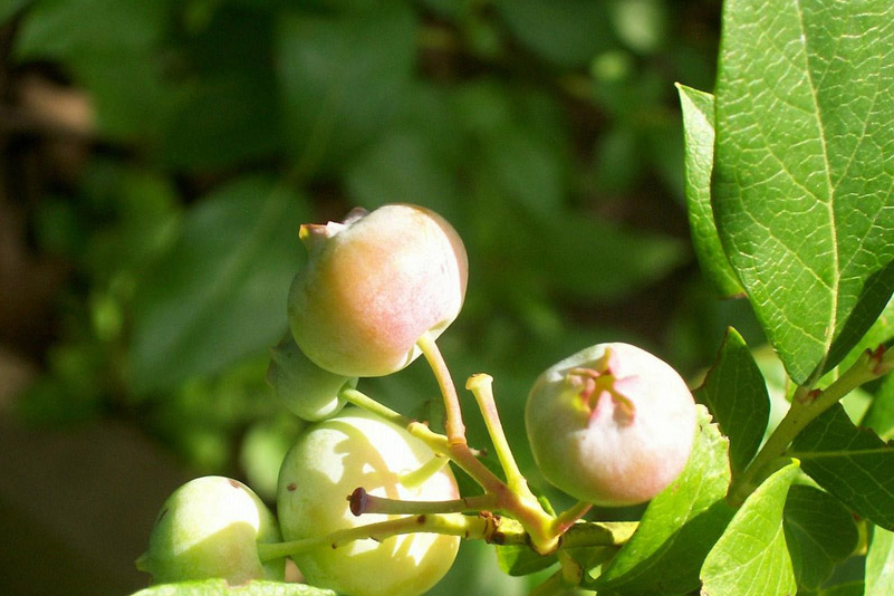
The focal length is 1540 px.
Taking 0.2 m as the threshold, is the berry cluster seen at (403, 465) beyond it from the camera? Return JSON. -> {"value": false}
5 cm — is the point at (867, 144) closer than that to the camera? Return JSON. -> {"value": false}
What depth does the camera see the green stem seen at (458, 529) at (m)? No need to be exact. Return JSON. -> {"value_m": 0.11}
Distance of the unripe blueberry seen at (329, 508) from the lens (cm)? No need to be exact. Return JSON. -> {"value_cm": 11}
